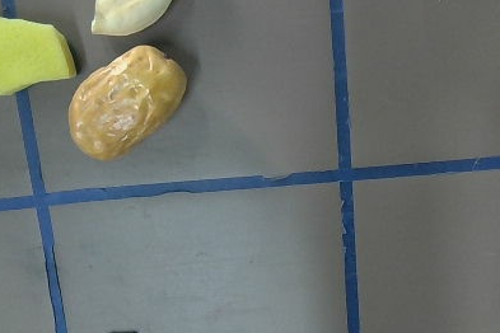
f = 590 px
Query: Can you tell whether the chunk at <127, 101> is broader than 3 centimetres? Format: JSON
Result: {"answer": true}
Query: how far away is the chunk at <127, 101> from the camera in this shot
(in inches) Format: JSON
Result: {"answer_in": 16}
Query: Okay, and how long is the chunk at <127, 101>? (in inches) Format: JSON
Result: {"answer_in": 4}
